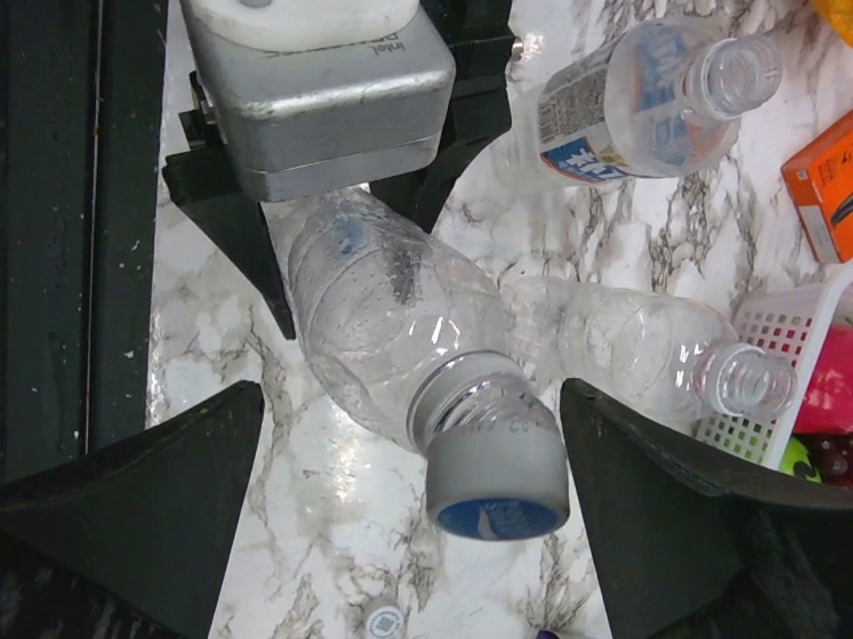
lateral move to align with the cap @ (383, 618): left 0.03m
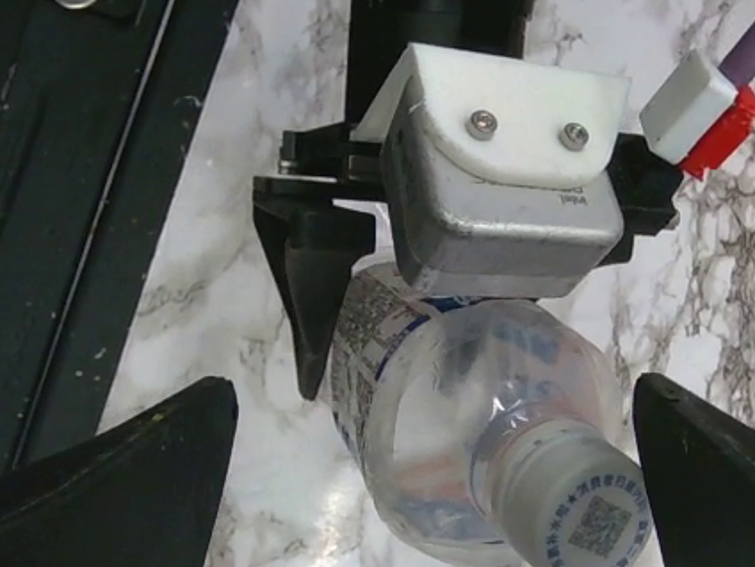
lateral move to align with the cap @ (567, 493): right 0.03m
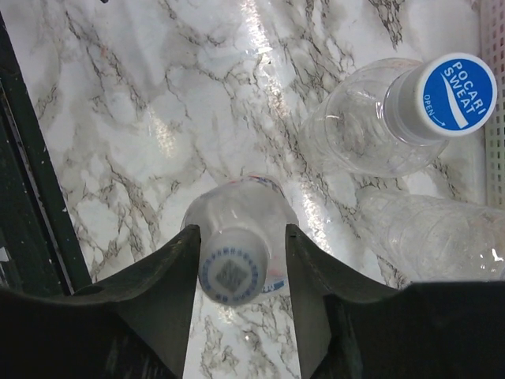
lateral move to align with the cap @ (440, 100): right 0.07m
